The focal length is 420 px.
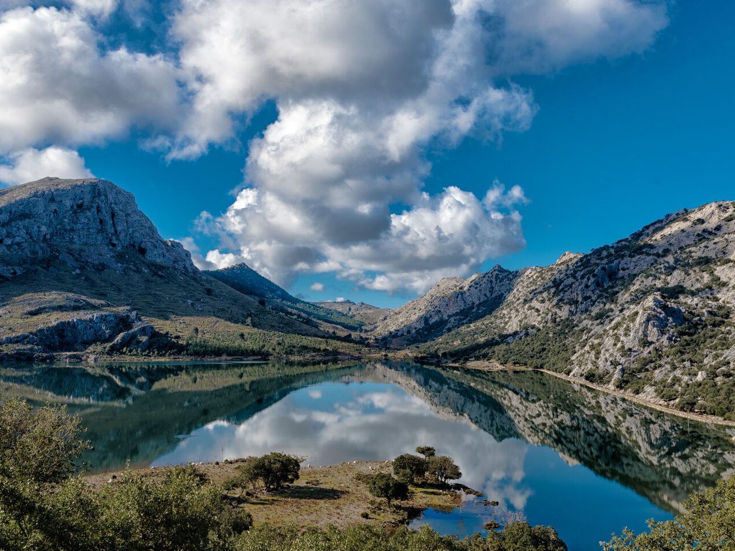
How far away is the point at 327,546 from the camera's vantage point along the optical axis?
23.3 meters

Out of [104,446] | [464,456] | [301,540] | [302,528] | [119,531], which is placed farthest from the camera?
[464,456]

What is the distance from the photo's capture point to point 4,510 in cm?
1536

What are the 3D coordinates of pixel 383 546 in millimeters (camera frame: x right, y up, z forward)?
(601, -15870, 25259)

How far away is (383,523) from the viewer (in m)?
46.6

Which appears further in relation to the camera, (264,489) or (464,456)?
(464,456)

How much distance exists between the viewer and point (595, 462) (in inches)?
3243

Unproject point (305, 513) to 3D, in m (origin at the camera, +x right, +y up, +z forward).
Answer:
(-7.57, -26.98, 47.45)

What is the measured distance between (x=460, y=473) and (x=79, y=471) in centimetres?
5232

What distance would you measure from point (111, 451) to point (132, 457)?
199 inches

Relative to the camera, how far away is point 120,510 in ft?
58.6

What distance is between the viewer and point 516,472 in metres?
73.8

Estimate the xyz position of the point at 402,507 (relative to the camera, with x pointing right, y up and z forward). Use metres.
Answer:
(3.61, -28.41, 53.08)

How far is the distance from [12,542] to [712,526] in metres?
35.0

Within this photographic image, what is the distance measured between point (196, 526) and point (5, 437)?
20.9 metres

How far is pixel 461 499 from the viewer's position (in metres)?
58.4

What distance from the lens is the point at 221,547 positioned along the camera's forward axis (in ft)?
68.4

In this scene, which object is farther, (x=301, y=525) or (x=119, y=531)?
(x=301, y=525)

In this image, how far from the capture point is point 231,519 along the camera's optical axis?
37.8 meters

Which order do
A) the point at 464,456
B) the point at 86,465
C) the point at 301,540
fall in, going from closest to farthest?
the point at 301,540, the point at 86,465, the point at 464,456

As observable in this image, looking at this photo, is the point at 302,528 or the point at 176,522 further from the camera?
the point at 302,528

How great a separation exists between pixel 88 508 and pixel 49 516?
207cm

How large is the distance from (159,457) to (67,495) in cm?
5625
